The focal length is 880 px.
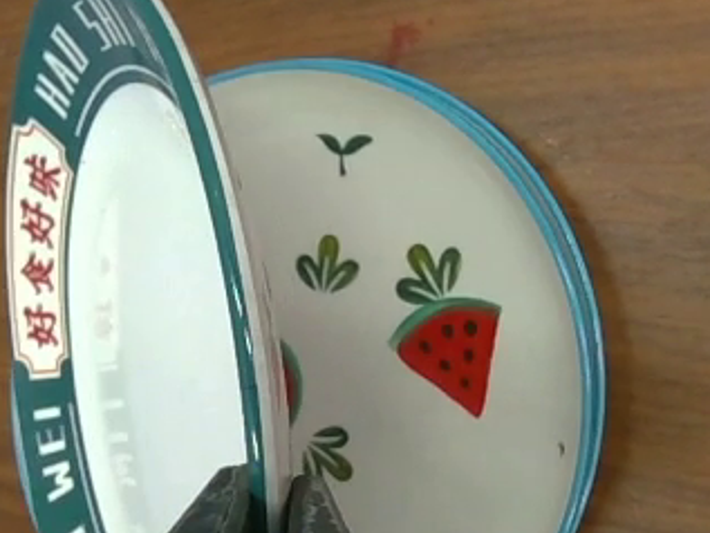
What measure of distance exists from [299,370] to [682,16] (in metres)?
0.151

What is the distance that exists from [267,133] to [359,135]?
0.032 metres

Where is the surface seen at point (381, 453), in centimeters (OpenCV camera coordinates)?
(0.8, 5.6, 26.0)

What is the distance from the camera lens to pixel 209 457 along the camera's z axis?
0.194 metres

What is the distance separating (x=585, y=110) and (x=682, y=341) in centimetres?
7.2

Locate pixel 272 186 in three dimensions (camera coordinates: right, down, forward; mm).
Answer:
(-27, -25, 283)

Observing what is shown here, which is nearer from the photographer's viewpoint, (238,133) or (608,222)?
(608,222)

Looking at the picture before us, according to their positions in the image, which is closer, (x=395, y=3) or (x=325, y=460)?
(x=325, y=460)

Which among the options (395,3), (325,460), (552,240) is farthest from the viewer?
(395,3)

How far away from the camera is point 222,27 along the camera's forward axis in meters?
0.323

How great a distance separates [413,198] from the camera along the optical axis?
26.2 centimetres

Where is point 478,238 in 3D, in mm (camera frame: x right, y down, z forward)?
(35, -8, 250)

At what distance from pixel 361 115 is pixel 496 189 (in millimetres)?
50

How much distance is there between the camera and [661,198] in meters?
0.251

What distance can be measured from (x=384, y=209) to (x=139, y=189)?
0.276 ft

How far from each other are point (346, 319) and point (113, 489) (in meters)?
0.086

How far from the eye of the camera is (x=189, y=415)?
202 millimetres

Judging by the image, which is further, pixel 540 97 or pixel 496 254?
pixel 540 97

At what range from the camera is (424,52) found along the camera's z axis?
0.287 m

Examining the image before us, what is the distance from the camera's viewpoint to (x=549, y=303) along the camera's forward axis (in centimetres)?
23.7

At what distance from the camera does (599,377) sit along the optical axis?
231 millimetres

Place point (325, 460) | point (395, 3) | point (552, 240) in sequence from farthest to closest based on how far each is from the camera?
point (395, 3)
point (325, 460)
point (552, 240)

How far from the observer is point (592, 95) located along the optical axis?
26.2cm
